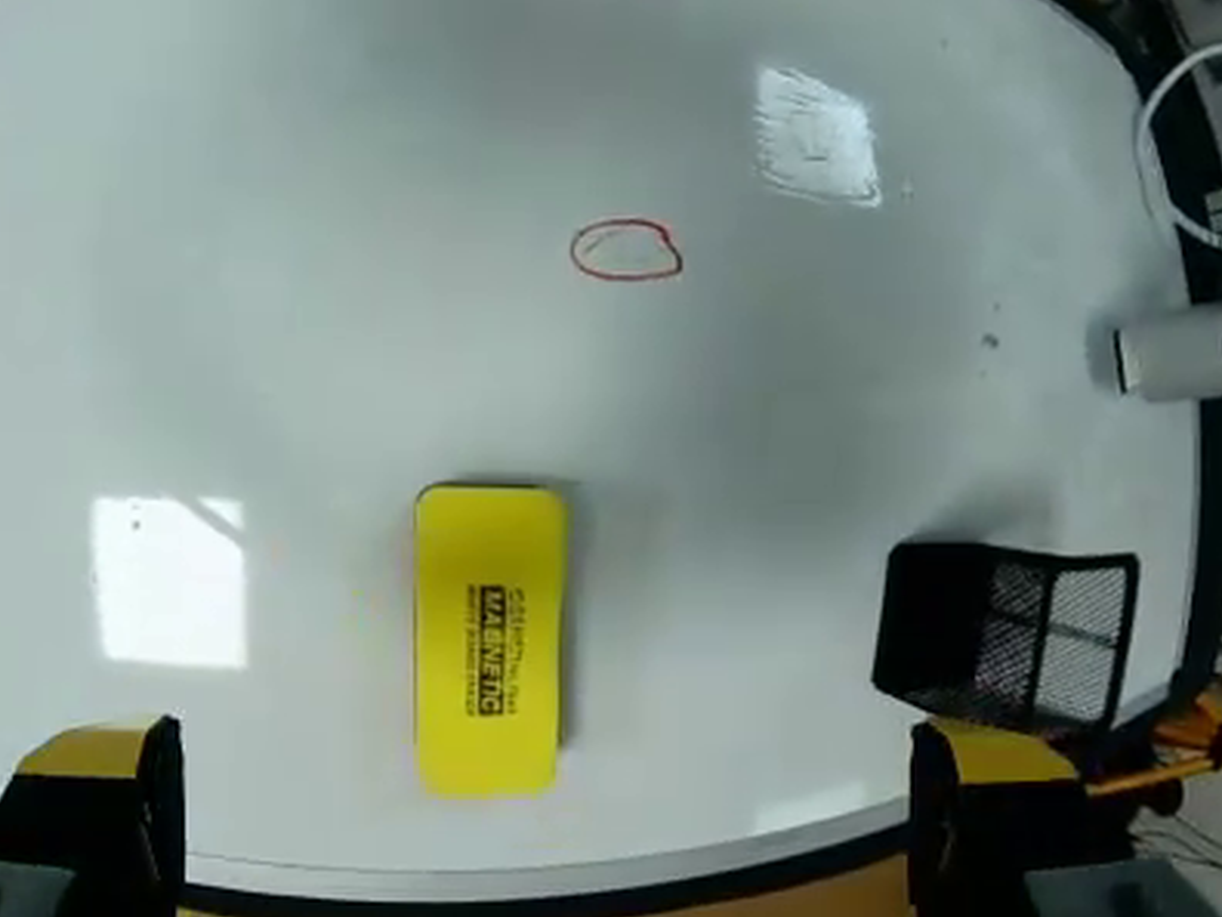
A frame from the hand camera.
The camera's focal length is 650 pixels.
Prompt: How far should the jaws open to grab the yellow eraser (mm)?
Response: 48 millimeters

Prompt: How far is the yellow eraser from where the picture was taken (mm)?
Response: 209 millimeters

